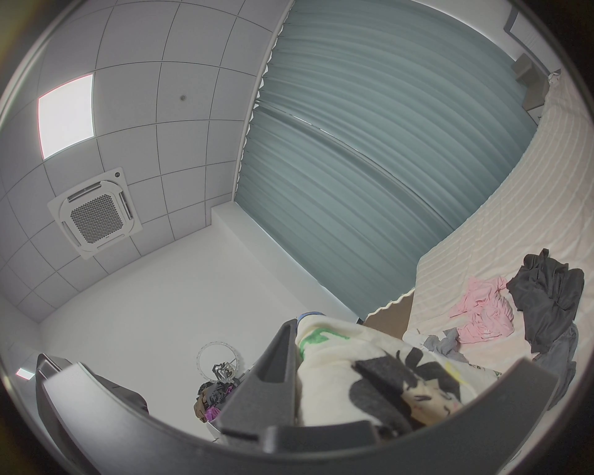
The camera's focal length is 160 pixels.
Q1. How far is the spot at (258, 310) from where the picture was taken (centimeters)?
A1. 204.9 centimeters.

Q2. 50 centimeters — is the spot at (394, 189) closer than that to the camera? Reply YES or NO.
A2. NO.

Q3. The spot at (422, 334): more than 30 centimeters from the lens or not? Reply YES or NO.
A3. YES.

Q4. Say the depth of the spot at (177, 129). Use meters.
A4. 1.233 meters.

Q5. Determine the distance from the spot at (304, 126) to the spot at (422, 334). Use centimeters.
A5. 191.6 centimeters.

